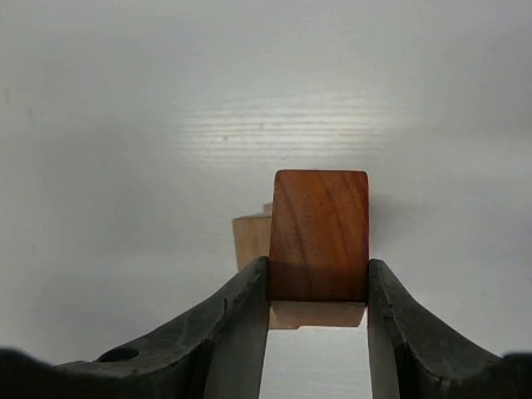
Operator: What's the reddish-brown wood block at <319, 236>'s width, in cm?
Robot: Approximately 2.9 centimeters
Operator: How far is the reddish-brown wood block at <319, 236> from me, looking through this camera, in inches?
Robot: Approximately 5.6 inches
